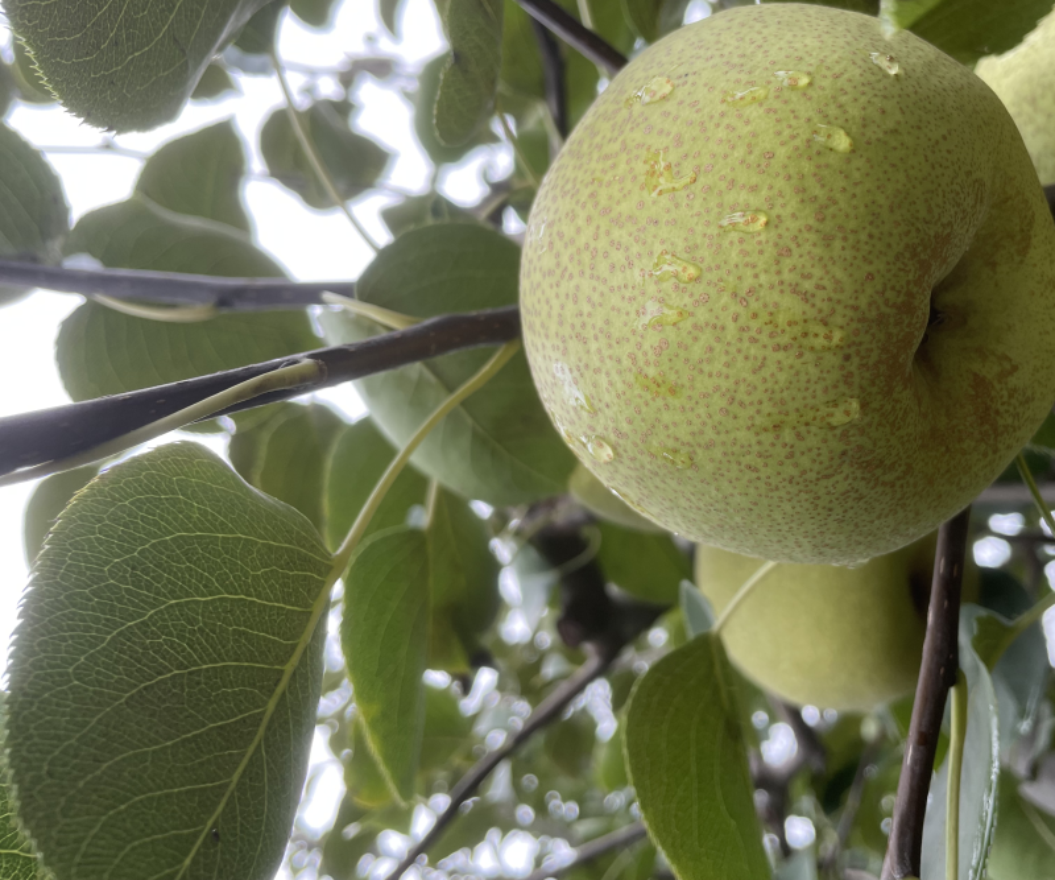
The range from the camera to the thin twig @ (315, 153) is 0.301 meters.
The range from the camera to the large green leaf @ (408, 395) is 0.267 meters.
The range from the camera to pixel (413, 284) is 0.260 meters.
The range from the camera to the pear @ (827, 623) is 0.281 meters.
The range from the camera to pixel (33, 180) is 0.261 meters.
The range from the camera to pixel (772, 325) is 0.174 meters.
